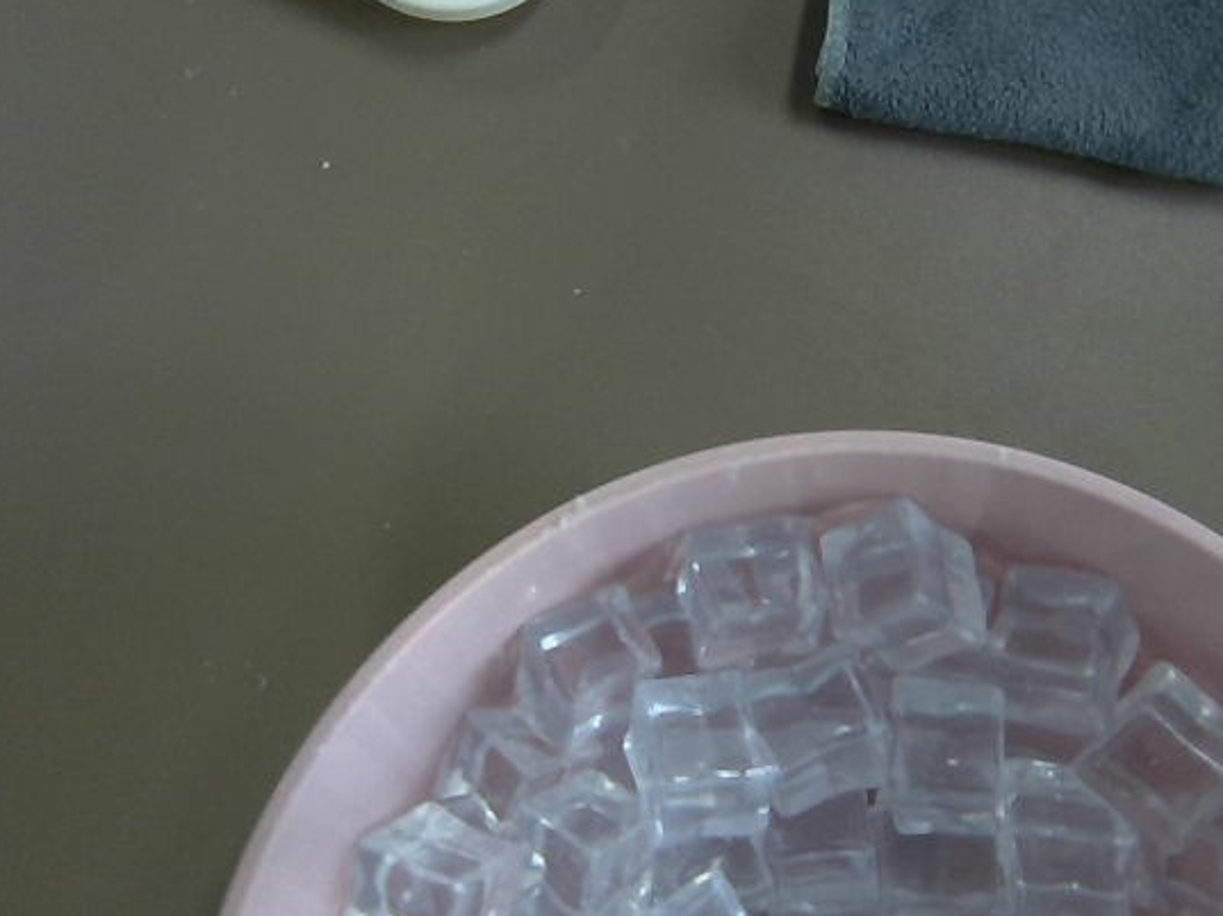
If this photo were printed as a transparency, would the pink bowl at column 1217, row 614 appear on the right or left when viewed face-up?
right
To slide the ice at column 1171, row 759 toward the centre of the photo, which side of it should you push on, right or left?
right
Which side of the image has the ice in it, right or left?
right
